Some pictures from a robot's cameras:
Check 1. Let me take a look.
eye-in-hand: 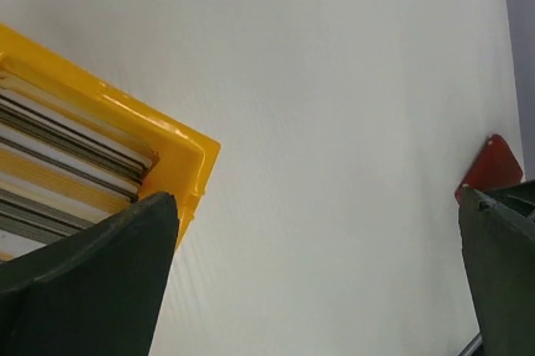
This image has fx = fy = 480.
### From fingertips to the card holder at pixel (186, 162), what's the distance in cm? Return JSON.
{"result_cm": 12.9}

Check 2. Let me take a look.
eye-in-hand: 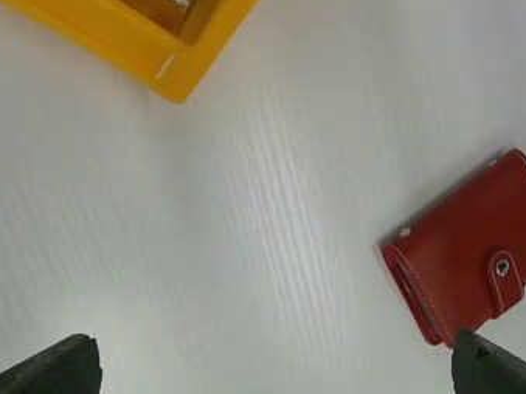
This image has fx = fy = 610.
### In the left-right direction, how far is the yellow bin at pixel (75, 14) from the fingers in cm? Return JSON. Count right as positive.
{"right_cm": -8.1}

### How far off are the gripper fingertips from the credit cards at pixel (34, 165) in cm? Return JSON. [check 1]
{"result_cm": 16.6}

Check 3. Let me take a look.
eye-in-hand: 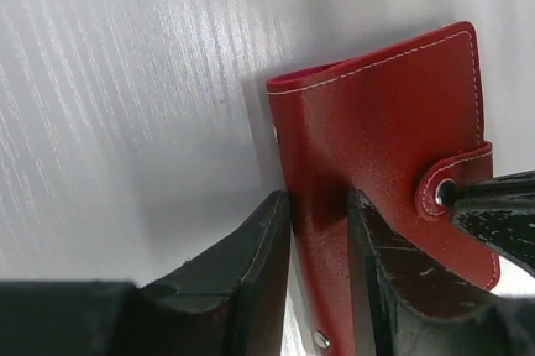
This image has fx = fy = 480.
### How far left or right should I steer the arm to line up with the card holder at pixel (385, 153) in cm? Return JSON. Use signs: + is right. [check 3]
{"right_cm": 2.2}

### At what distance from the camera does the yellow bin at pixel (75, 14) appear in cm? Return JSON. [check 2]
{"result_cm": 24.3}

